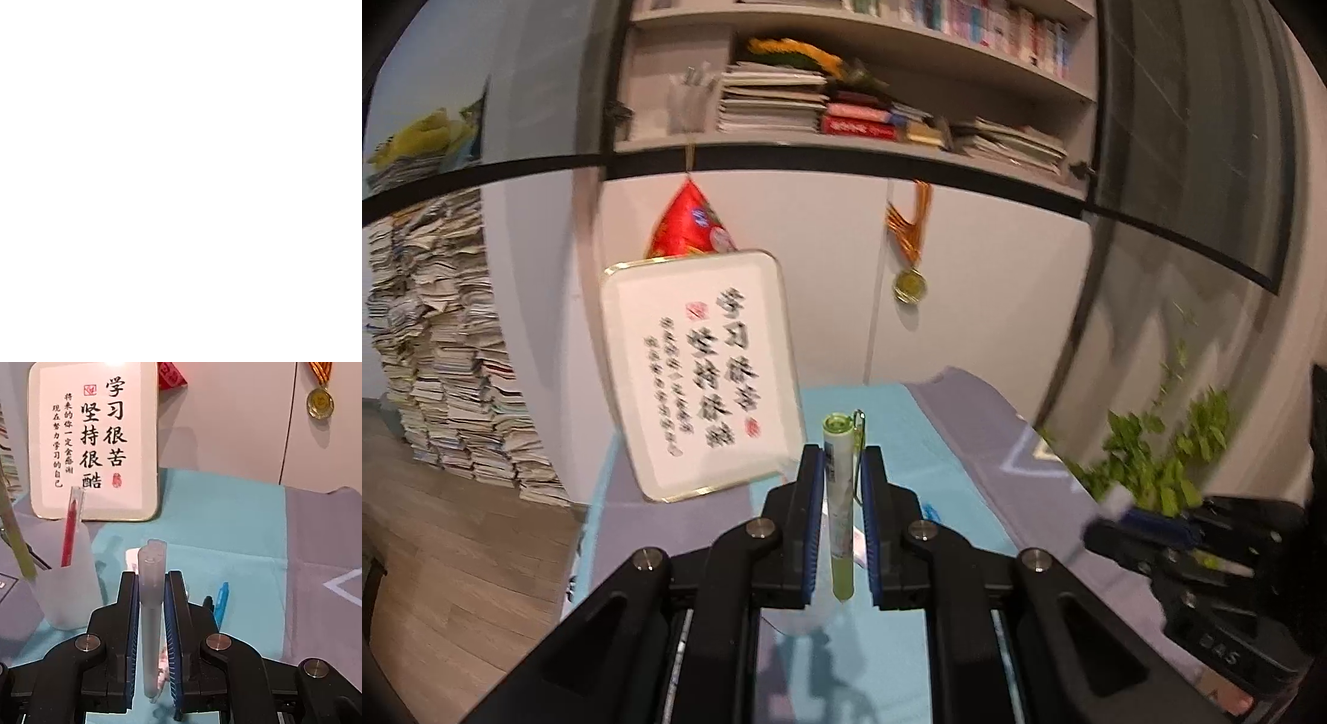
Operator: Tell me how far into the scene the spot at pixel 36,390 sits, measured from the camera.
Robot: ~385 mm
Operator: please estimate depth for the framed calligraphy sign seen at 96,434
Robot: ~407 mm
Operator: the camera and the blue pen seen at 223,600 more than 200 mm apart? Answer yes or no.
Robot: yes
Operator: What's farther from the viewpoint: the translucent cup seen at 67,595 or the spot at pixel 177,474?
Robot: the spot at pixel 177,474
